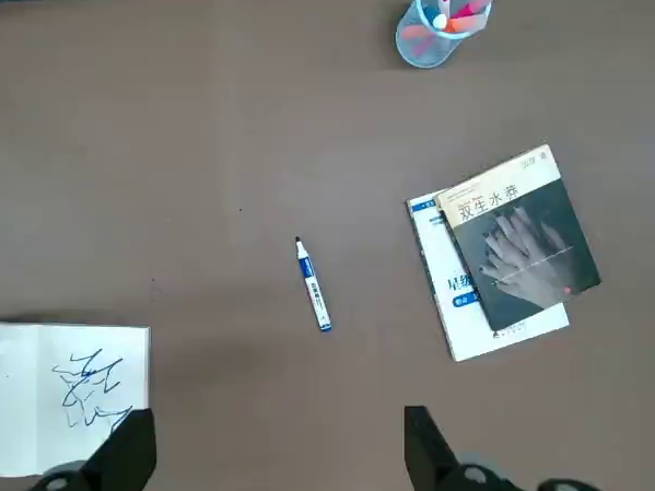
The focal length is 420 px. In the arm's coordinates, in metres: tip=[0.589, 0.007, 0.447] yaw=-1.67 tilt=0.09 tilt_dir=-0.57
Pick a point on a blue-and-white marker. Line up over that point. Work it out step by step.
Blue-and-white marker: pixel (306, 265)
Spot straight below the gripper: (289, 288)
Offset right in the image ≈ 0.024 m
Offset up in the image ≈ 0.033 m
Image right, in the arm's axes = (cos(yaw), sin(yaw)) = (cos(-1.67), sin(-1.67)) = (-0.099, -0.995)
Image up, in the arm's axes = (-sin(yaw), cos(yaw)) = (0.995, -0.099)
Move = offset right × image right + offset up × image up = 0.024 × (-0.099, -0.995) + 0.033 × (0.995, -0.099) = (0.030, -0.027) m
Goal = tip + move = (0.589, 0.007) + (0.030, -0.027) = (0.619, -0.020) m
Distance to move = √(0.030² + (-0.027)²) = 0.040 m
Lined up to begin with (within 0.02 m)? 0.040 ≥ 0.02, so no
